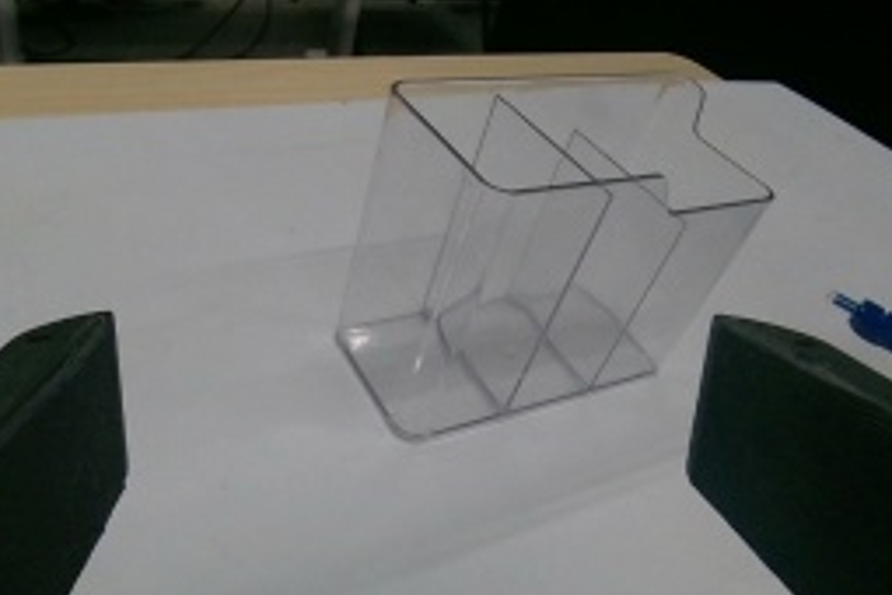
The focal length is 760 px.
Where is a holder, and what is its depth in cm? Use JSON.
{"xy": [564, 215], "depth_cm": 20.7}
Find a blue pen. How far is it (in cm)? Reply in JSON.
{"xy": [876, 323], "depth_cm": 29.7}
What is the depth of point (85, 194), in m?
0.325
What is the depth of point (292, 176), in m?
0.367
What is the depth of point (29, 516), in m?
0.075
